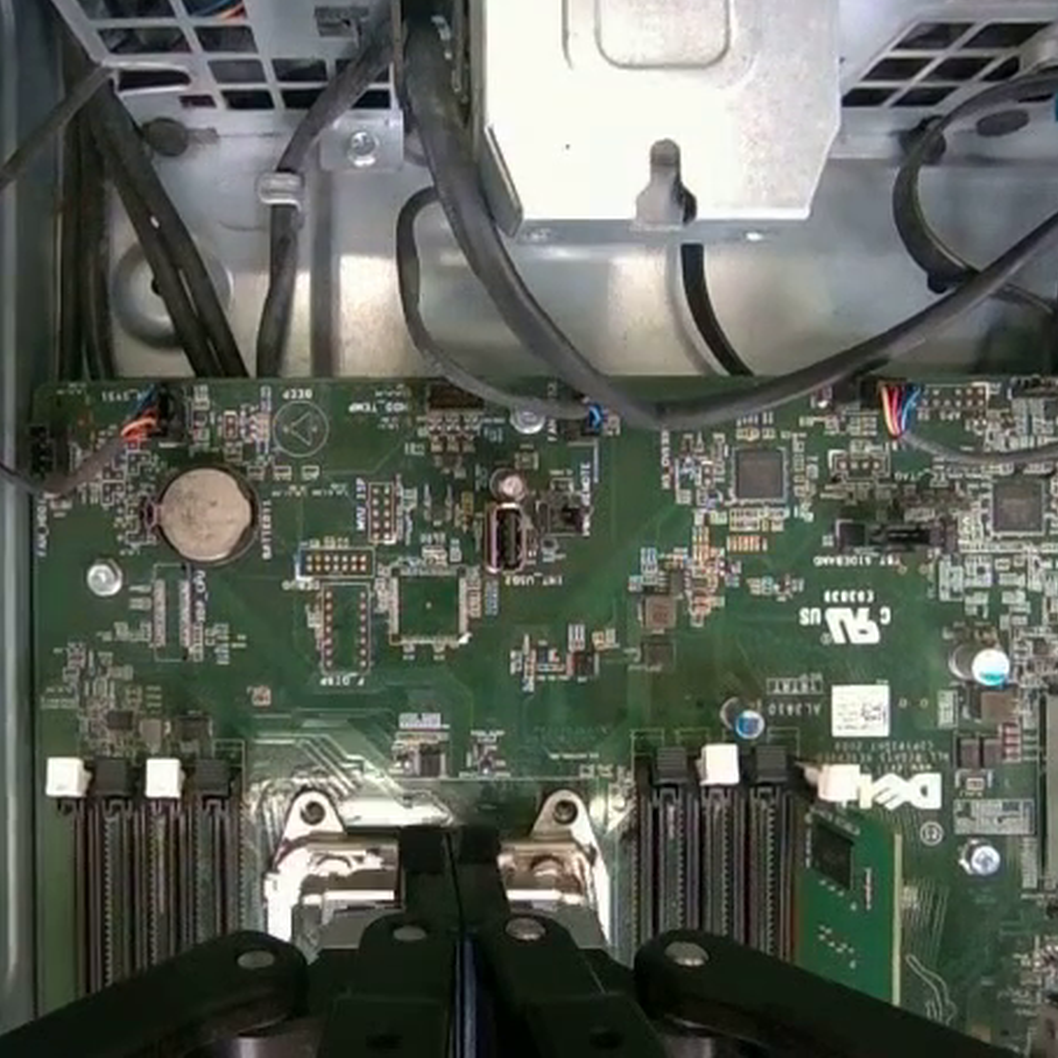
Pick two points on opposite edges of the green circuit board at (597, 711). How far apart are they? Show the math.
Actual size ≈ 22.5 cm
Endpoints: (35, 703), (1039, 719)
Size in pixels = sqrt((1039 - 35)^2 + (719 - 703)^2) = 1004 px
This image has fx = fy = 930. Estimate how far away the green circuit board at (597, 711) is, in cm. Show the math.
Depth = focal length * actual size / size in pixels = 930 * 22.5 / 1004 = 20.8 cm
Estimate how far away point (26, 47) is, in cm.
20.2
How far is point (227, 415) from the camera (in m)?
0.206
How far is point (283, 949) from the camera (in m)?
0.107
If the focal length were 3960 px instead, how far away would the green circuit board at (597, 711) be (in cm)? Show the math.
Depth = focal length * actual size / size in pixels = 3960 * 22.5 / 1004 = 88.7 cm
